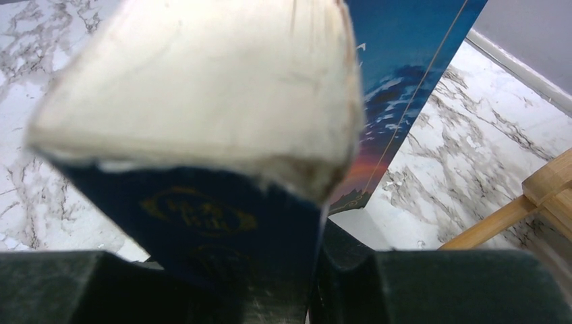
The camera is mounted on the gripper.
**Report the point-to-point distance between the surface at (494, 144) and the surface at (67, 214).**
approx. 0.407 m

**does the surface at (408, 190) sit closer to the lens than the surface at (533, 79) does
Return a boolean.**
true

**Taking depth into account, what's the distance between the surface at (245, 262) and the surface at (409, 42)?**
approx. 0.094 m

